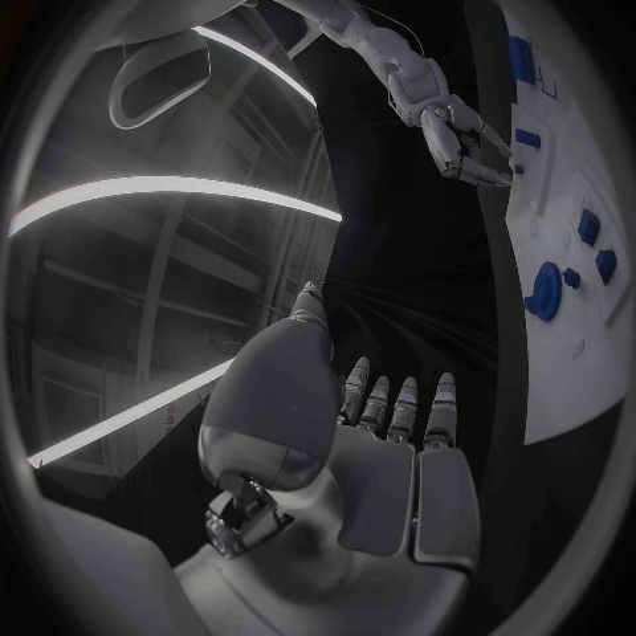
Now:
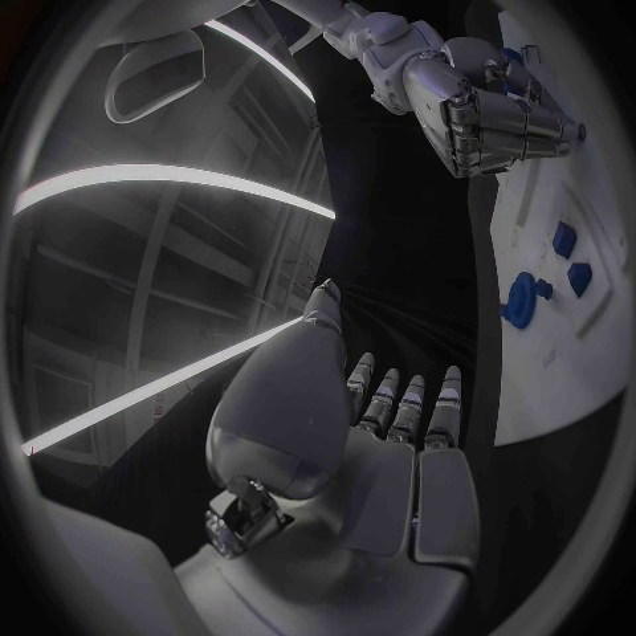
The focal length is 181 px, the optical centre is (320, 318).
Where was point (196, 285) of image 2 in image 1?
[205, 294]
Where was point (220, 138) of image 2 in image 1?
[223, 147]
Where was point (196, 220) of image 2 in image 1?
[202, 230]
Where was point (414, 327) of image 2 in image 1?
[426, 326]
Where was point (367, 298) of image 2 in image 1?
[378, 299]
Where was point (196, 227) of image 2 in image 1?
[203, 236]
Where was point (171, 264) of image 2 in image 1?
[179, 274]
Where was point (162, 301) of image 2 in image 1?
[171, 311]
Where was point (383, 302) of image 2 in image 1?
[394, 302]
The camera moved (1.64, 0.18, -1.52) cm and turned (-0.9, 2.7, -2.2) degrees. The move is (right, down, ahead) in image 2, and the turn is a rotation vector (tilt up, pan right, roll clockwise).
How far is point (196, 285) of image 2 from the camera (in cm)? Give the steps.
Same point in image 1: (205, 294)
Lens distortion: too large to triangulate
Depth by eye ≈ 198.1 cm
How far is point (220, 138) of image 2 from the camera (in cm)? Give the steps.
Same point in image 1: (223, 147)
Lens distortion: too large to triangulate
Depth by eye ≈ 176.1 cm
